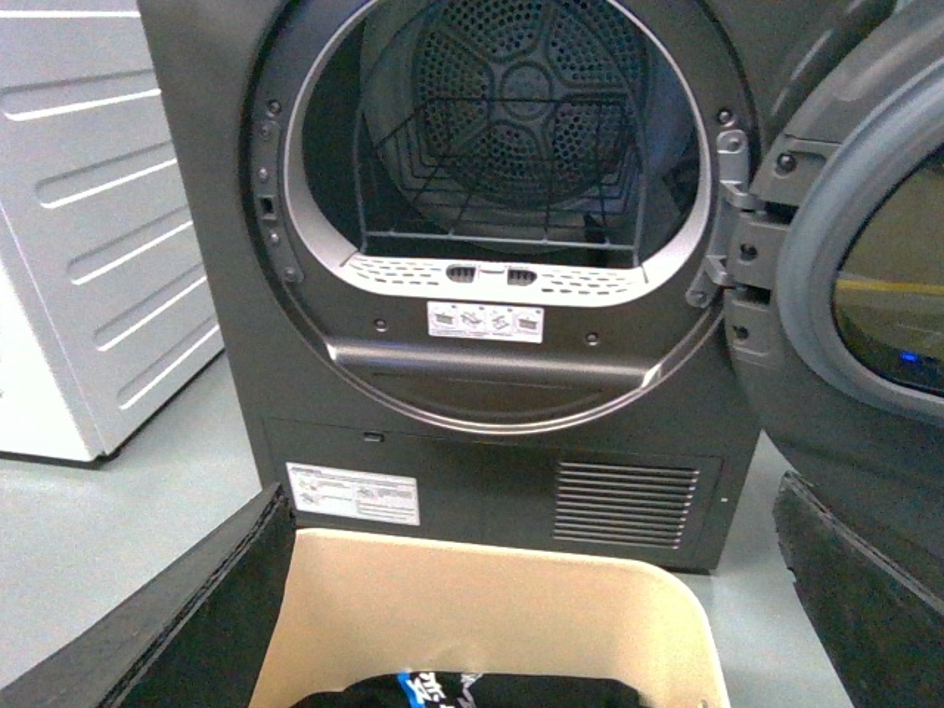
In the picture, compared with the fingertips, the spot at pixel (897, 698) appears lower.
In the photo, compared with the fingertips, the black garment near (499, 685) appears lower.
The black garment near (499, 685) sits 44.3 cm from the gripper's fingertips.
